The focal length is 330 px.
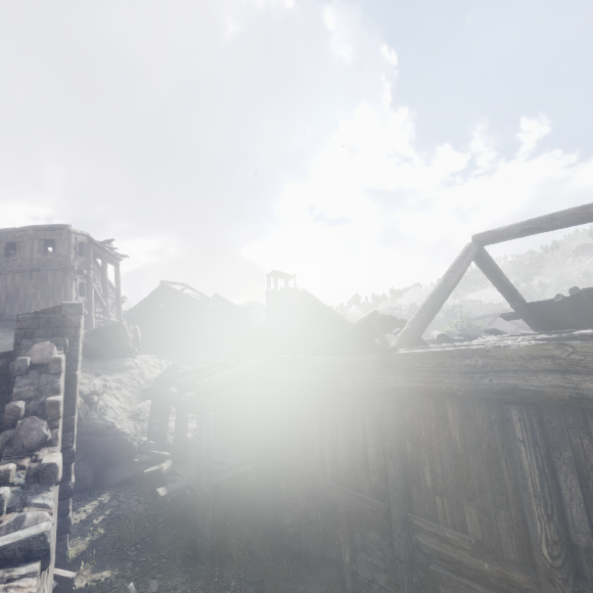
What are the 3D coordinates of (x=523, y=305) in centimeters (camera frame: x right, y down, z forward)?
(769, 30, 1103)

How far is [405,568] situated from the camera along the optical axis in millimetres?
6014

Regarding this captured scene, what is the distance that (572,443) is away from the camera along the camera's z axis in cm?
429

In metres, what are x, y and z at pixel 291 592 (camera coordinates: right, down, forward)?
(-0.10, 6.53, 7.45)

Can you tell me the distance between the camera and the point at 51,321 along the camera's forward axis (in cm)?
824

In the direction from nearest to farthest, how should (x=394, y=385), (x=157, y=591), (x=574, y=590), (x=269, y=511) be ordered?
(x=574, y=590), (x=394, y=385), (x=157, y=591), (x=269, y=511)

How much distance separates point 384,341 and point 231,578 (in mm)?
6607

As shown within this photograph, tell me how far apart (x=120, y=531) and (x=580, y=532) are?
1128 cm

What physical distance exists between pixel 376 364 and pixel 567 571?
3843 millimetres

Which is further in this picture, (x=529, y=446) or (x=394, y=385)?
(x=394, y=385)

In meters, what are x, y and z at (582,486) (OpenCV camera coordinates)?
(3.60, 2.39, 4.19)

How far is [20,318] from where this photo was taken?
7.92 meters

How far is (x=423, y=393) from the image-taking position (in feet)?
19.7

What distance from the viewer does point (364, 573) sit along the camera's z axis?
6.86m

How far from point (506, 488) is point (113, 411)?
14737 mm

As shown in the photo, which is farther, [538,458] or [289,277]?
[289,277]

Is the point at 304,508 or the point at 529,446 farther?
the point at 304,508

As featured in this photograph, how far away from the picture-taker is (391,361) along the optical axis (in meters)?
6.96

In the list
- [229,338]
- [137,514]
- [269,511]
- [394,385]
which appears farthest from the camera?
[229,338]

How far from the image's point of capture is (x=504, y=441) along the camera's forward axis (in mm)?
4935

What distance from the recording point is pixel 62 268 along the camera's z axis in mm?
20791

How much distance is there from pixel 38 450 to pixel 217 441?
26.6ft

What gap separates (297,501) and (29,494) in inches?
245
